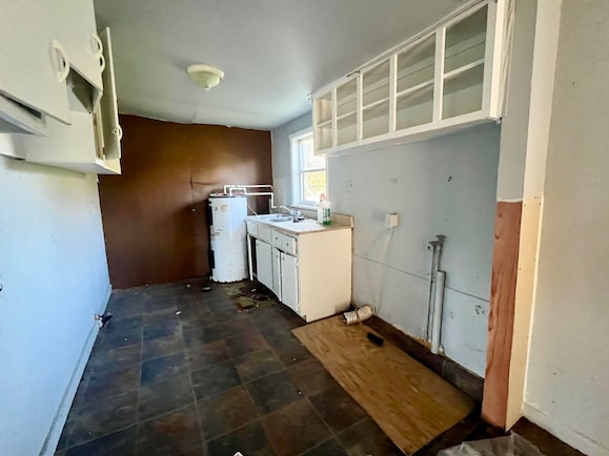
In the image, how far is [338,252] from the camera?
285cm

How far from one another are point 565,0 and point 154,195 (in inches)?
163

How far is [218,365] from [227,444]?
2.32ft

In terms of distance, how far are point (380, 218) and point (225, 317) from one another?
183 centimetres

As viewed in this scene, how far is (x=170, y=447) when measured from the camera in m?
1.46

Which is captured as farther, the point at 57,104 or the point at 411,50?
the point at 411,50

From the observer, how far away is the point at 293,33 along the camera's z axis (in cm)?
168

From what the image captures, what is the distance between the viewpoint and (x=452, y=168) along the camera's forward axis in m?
1.86

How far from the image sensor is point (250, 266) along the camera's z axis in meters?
3.94

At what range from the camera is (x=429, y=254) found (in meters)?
2.10

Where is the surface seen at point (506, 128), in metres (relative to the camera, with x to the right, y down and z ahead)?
(0.98, -0.48, 1.32)

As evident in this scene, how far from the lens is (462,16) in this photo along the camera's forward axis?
4.59 feet

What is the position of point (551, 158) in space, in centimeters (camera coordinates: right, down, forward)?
(121, -34, 134)

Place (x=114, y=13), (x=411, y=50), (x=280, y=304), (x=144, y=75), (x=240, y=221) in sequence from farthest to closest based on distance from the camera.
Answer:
1. (x=240, y=221)
2. (x=280, y=304)
3. (x=144, y=75)
4. (x=411, y=50)
5. (x=114, y=13)

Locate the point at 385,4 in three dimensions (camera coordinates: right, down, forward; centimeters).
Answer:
(42, -115, 141)

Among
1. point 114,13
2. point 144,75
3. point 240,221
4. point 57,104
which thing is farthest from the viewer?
point 240,221

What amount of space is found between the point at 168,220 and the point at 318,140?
2.48 m

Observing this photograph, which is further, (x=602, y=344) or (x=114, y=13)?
(x=114, y=13)

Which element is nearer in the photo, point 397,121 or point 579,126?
point 579,126

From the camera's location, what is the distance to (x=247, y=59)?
201 centimetres

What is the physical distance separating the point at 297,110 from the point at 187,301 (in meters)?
2.60

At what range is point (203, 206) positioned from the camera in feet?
13.5

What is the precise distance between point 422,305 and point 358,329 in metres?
0.67
